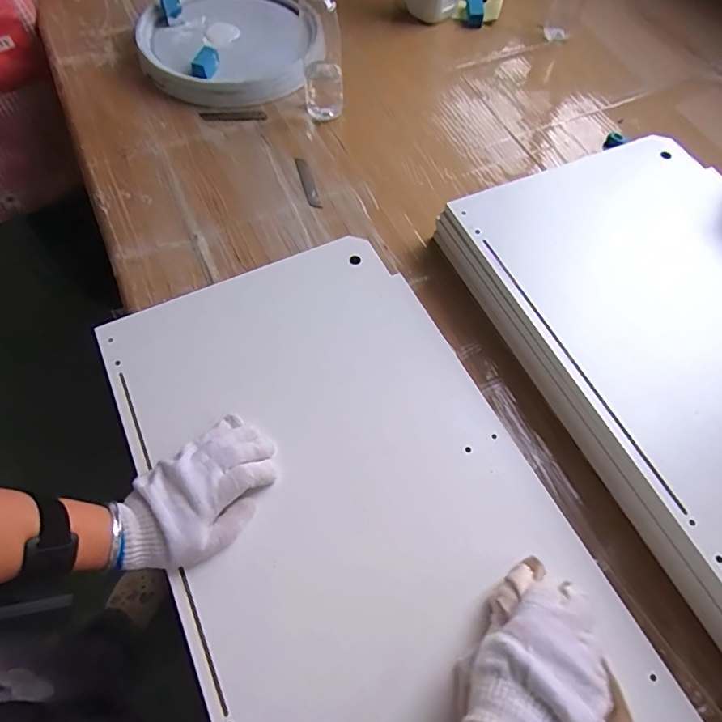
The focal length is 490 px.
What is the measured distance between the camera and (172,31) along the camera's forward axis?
2.652 feet

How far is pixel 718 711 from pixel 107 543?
1.729 ft

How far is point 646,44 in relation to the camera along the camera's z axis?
1.00 m

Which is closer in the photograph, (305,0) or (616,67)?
(305,0)

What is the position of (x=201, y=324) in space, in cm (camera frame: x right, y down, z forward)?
(-18.7, -4.2, 57.7)

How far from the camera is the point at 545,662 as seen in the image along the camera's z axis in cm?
34.8

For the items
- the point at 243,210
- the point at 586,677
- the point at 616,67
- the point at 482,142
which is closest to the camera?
the point at 586,677

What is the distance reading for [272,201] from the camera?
65.9cm

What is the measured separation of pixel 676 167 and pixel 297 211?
1.641 feet

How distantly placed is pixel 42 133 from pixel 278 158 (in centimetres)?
55.5

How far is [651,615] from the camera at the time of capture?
0.45m

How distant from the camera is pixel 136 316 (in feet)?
1.86

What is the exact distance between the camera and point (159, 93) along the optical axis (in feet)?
2.51

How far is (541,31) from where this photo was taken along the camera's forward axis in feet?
3.01

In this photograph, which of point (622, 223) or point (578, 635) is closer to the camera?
point (578, 635)

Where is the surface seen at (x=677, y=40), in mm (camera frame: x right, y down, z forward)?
(662, -671, 1030)

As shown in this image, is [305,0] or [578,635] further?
[305,0]

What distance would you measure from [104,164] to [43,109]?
384mm

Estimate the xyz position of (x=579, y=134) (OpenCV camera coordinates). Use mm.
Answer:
(344, -355, 773)

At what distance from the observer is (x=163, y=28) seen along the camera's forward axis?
80.0cm

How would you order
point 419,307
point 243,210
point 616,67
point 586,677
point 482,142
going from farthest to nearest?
point 616,67 → point 482,142 → point 243,210 → point 419,307 → point 586,677

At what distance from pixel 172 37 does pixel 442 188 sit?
52.1 centimetres

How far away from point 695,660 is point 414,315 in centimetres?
42.3
